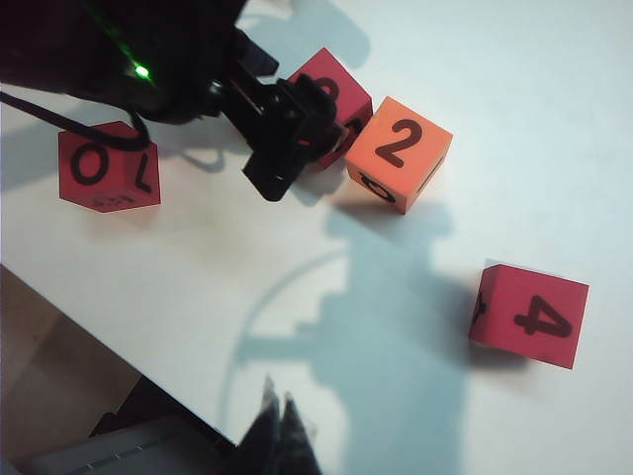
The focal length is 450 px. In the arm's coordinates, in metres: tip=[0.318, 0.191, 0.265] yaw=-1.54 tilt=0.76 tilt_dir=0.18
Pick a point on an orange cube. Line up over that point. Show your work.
Orange cube: pixel (399, 150)
Spot straight below the gripper: (358, 353)
Error right in the image ≈ 0.029 m
Error up in the image ≈ 0.130 m
Image right, in the arm's axes = (cos(yaw), sin(yaw)) = (cos(-1.54), sin(-1.54)) = (0.031, -1.000)
Image up, in the arm's axes = (-sin(yaw), cos(yaw)) = (1.000, 0.031)
Move = error right * image right + error up * image up = 0.029 * (0.031, -1.000) + 0.130 * (1.000, 0.031) = (0.131, -0.025) m
New position = tip + move = (0.318, 0.191) + (0.131, -0.025) = (0.449, 0.166) m
Length of the move = sqrt(0.131^2 + (-0.025)^2) = 0.133 m
Lined up already (within 0.02 m)? 0.133 >= 0.02, so no
